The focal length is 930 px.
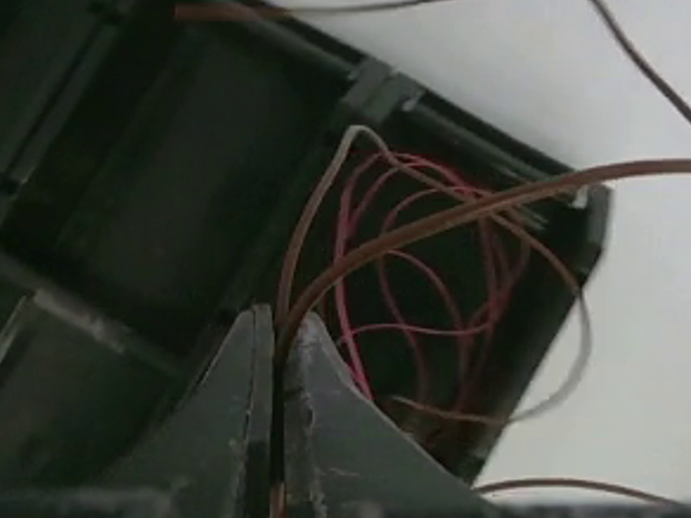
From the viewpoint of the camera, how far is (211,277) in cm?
47.7

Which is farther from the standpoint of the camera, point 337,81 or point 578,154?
point 578,154

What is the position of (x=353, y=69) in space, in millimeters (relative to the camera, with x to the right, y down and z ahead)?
(4, -92, 444)

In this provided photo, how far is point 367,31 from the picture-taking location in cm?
48.6

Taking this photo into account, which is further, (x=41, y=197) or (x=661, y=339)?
(x=661, y=339)

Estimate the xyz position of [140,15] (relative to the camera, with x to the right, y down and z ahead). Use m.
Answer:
(-0.095, -0.113, 0.419)

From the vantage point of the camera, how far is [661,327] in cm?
47.5

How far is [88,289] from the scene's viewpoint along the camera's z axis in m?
0.47

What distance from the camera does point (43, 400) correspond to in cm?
47.5

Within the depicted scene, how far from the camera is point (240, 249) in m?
0.48

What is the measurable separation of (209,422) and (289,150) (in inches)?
15.38

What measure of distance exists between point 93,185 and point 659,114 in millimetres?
295

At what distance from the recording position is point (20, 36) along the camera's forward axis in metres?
0.48

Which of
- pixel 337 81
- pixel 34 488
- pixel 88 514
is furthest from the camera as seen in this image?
pixel 34 488

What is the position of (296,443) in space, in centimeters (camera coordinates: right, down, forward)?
(-0.5, 1.8, 9.4)

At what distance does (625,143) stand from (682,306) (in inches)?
3.43

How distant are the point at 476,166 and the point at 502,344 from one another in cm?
8.7

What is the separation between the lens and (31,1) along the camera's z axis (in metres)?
0.49

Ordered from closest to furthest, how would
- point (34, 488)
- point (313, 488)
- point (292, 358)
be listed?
point (313, 488)
point (292, 358)
point (34, 488)

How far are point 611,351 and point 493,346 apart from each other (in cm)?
6.5

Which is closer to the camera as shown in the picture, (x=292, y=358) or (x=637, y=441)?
(x=292, y=358)

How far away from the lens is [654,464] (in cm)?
47.2

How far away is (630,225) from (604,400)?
89 mm
